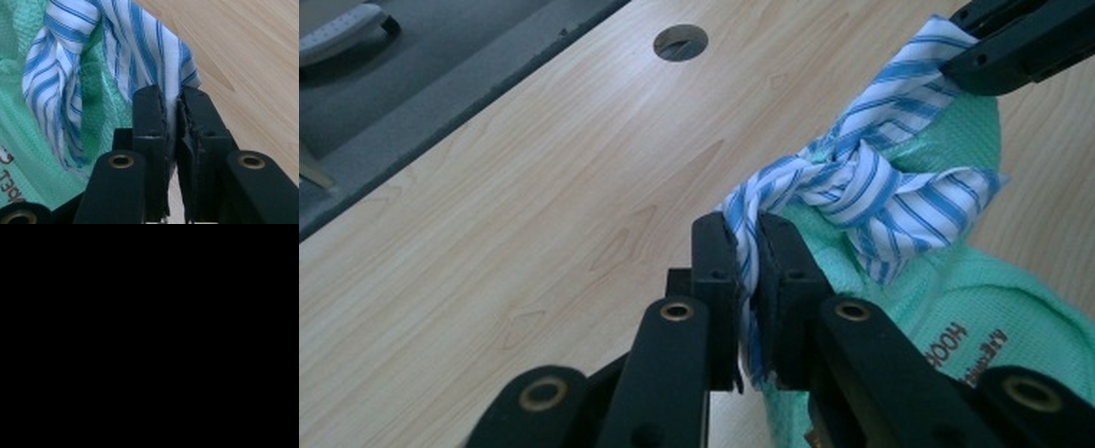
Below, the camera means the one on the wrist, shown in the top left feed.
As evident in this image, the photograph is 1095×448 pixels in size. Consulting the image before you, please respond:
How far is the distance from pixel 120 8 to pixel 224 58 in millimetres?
211

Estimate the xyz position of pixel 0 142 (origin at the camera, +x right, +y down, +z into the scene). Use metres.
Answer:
(-0.102, 0.021, 0.212)

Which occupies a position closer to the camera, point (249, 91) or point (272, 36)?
point (249, 91)

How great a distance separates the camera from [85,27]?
3.82 inches

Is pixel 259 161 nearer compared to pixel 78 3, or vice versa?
pixel 259 161

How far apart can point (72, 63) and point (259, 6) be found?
0.272m

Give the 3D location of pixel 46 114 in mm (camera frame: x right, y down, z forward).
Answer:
(-31, 1, 93)

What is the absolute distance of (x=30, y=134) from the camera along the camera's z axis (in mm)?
202

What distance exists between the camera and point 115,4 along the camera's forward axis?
0.089m

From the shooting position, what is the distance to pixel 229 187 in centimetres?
6.7

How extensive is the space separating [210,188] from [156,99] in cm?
2.6

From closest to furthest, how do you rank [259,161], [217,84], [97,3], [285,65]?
[259,161], [97,3], [217,84], [285,65]

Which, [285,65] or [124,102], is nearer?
[124,102]

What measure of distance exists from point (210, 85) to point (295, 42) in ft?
0.352

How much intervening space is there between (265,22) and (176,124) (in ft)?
0.859

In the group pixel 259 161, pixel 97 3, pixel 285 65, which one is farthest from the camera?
pixel 285 65

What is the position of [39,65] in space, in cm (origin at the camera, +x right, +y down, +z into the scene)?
(-3.5, -1.5, 9.9)

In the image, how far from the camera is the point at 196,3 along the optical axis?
30.0 centimetres

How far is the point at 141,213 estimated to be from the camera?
0.181ft

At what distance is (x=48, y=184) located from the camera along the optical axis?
8.07 inches

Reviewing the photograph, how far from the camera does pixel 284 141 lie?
266mm

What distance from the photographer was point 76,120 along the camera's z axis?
0.100 meters

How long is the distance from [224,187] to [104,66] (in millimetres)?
53
